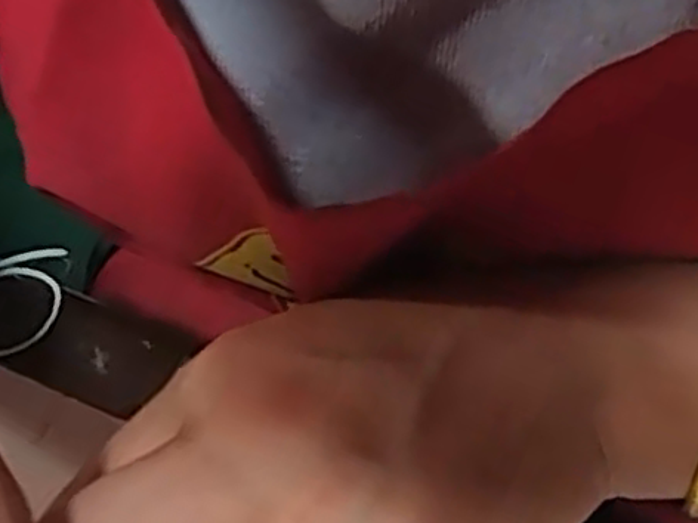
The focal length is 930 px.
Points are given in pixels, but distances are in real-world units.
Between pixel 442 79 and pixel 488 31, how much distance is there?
0.044 feet

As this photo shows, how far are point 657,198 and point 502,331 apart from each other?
0.04 metres

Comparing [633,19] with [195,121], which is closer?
[633,19]

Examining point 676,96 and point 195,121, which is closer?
point 676,96

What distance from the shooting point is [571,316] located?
7.69 inches

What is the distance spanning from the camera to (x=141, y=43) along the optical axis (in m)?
0.19

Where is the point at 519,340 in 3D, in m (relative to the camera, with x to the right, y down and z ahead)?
(0.036, 0.016, 0.193)

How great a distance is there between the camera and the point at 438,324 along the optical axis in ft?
0.65

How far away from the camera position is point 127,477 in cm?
18.8

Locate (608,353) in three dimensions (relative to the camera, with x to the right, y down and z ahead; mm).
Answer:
(54, 19, 193)

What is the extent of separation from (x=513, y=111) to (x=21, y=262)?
184 millimetres

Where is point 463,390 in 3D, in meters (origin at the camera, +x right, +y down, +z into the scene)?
(0.023, 0.026, 0.187)

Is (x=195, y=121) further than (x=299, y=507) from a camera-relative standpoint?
Yes

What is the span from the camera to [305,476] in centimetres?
17.7

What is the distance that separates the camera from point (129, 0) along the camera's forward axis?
18.8 cm

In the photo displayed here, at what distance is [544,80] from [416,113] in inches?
1.07

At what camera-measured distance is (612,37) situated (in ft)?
0.56

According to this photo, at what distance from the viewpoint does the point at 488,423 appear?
0.606 ft

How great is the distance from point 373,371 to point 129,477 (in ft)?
0.17

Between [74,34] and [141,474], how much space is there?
0.09 m

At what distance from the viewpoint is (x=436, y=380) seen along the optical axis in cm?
18.8
